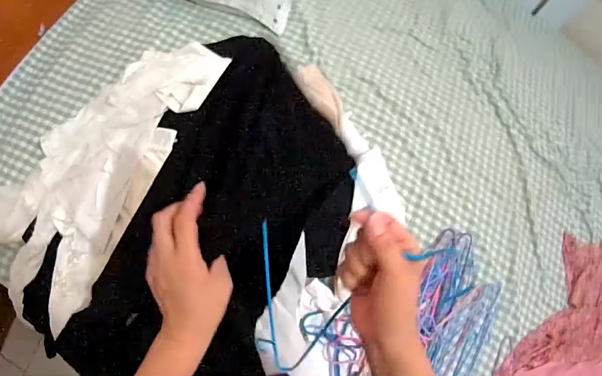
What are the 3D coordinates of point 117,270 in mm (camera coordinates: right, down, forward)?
(-314, 139, 652)

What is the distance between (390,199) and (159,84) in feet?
1.931

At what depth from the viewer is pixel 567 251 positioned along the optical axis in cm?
103.7

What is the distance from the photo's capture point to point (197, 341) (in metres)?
0.369

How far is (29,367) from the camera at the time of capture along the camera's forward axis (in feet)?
3.544

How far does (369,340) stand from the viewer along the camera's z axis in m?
0.354

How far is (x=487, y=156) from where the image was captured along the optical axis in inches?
43.54

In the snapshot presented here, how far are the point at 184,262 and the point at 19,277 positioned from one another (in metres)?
0.613

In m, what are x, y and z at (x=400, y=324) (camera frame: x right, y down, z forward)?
(0.090, 0.117, 0.343)

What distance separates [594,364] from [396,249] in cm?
108.6

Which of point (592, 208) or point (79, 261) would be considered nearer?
point (79, 261)

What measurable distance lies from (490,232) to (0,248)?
3.950ft

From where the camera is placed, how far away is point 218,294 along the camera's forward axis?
1.268ft

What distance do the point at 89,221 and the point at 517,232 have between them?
1.066 metres

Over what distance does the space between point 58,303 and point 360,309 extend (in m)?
0.660

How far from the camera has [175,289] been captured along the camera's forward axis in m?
0.368

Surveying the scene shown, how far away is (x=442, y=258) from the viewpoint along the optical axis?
942mm

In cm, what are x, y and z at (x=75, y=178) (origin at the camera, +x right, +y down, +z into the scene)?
(-47.5, -3.2, 78.6)

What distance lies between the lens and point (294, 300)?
0.819 meters
